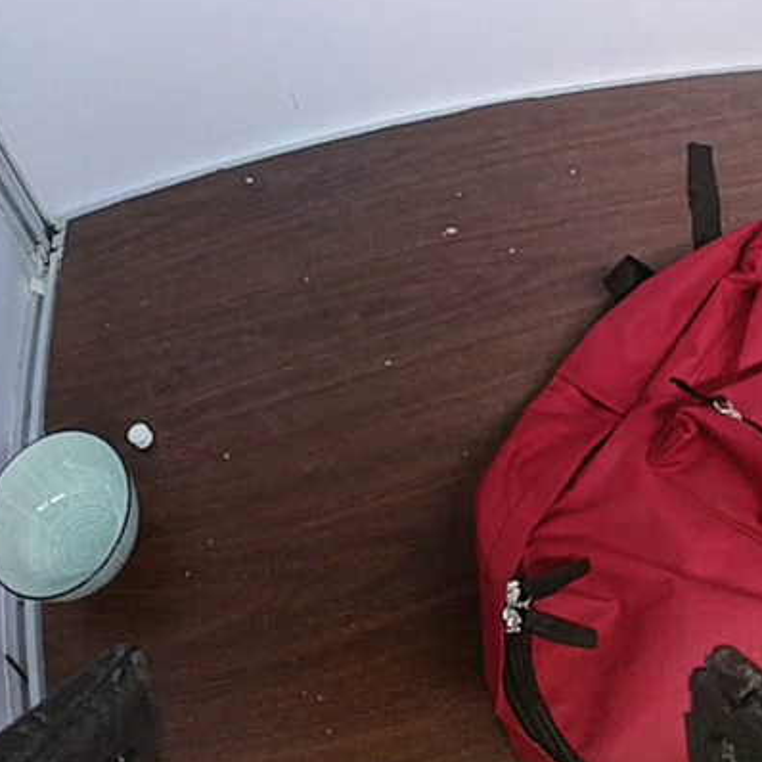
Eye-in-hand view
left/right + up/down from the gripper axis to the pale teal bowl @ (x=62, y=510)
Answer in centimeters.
left by 23.7 cm; down by 15.7 cm
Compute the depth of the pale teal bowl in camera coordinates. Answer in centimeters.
37.2 cm
